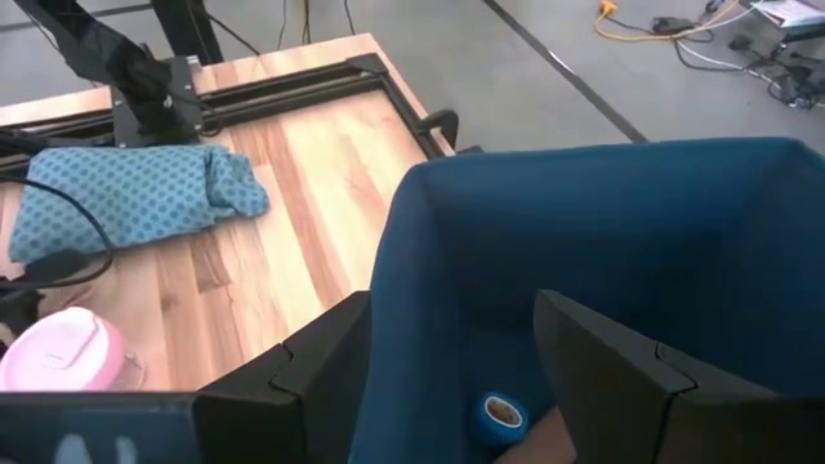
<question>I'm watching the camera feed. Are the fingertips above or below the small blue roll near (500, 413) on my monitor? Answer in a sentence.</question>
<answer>The fingertips appear above the small blue roll near (500, 413) in the shot.</answer>
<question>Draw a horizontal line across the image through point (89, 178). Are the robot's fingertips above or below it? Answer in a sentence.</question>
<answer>In the image, the robot's fingertips are below point (89, 178).</answer>
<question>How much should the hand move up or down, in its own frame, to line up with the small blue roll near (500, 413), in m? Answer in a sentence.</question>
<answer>It's 0.235 m down in the gripper's frame.</answer>
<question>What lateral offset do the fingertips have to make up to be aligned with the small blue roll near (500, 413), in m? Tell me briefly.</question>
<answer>0.070 m to the right, more or less.</answer>
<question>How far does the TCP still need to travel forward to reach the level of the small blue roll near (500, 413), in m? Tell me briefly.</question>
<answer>Approx. 0.209 m.</answer>
